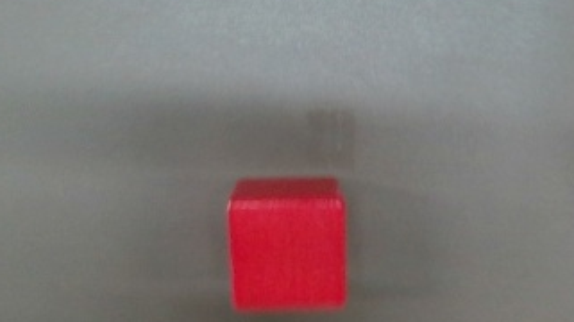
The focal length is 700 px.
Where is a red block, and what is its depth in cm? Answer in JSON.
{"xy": [287, 222], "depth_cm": 28.9}
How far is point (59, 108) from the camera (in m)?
0.33
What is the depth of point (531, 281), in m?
0.35
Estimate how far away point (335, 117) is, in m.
0.33
